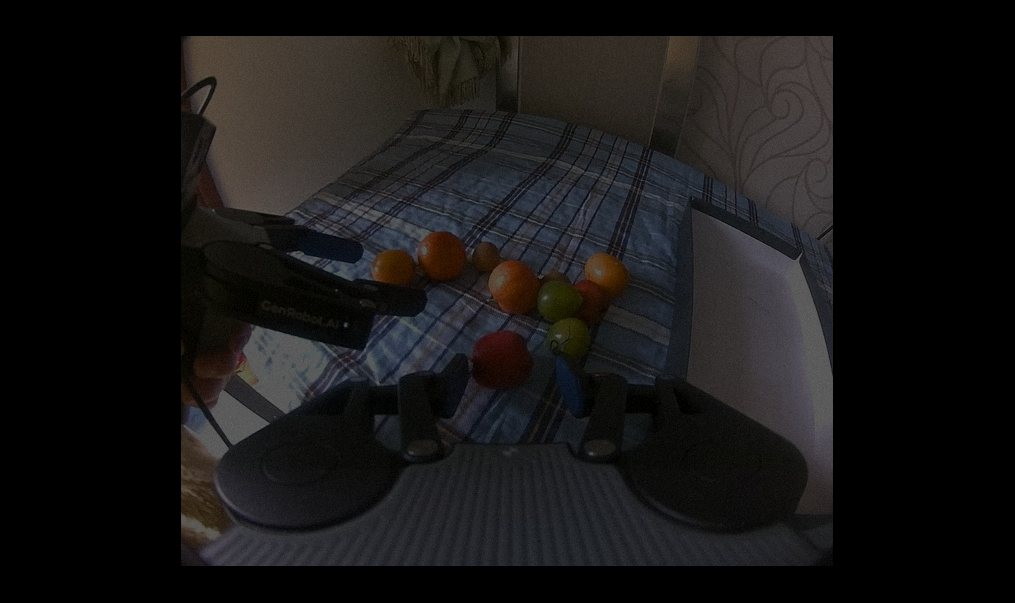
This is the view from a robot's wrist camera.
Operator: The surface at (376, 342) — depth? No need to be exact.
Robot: 19cm
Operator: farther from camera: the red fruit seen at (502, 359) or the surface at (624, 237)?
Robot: the surface at (624, 237)
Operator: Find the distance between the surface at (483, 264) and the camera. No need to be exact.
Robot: 24cm
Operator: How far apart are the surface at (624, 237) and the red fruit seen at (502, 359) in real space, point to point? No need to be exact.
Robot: 20cm
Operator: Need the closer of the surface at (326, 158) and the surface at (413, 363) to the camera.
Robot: the surface at (413, 363)
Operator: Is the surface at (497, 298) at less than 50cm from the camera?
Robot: yes
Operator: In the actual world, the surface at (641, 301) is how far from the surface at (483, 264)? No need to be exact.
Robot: 13cm
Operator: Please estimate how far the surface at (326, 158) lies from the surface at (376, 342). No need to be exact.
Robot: 46cm
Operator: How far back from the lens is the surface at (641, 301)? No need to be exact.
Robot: 23cm
